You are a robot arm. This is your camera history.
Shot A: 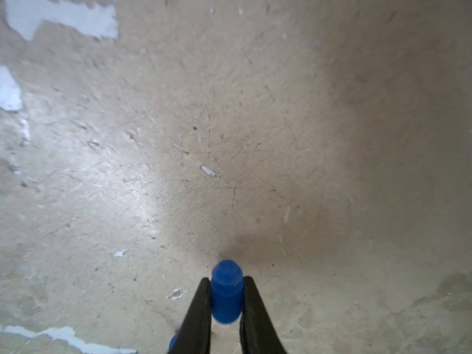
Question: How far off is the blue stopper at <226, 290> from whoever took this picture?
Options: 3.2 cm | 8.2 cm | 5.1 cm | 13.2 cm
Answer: 8.2 cm

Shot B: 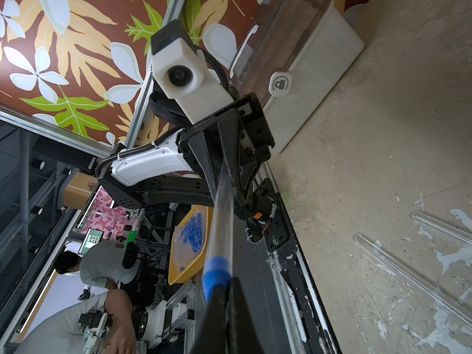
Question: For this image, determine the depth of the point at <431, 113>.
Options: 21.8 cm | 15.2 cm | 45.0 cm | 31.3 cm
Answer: 31.3 cm

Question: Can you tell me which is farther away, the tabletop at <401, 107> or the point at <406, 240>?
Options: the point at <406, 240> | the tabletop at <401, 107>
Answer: the tabletop at <401, 107>

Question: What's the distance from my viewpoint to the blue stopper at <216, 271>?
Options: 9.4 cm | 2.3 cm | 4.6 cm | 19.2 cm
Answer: 9.4 cm

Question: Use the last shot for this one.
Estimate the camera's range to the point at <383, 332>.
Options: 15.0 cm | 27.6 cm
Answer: 27.6 cm

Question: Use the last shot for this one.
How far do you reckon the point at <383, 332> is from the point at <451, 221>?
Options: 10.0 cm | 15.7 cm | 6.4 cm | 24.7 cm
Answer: 15.7 cm

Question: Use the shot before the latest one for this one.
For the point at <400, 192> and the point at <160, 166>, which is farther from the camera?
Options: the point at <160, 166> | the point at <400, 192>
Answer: the point at <400, 192>

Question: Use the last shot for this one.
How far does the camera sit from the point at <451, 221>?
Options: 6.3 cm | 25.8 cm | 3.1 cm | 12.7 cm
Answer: 25.8 cm

